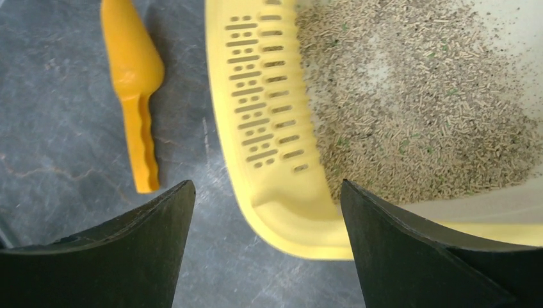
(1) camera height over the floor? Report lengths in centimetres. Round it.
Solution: 30 cm
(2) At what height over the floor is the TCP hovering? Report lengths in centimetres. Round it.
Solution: 16 cm
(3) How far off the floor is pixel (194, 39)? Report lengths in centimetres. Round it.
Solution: 0 cm
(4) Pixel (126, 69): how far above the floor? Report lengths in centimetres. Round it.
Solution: 5 cm
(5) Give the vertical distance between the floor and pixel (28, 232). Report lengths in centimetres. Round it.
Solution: 0 cm
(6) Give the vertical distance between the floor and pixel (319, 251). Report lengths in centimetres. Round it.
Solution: 9 cm
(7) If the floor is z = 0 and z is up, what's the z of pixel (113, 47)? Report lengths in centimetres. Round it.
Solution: 6 cm
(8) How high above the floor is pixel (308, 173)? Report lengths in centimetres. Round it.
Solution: 8 cm
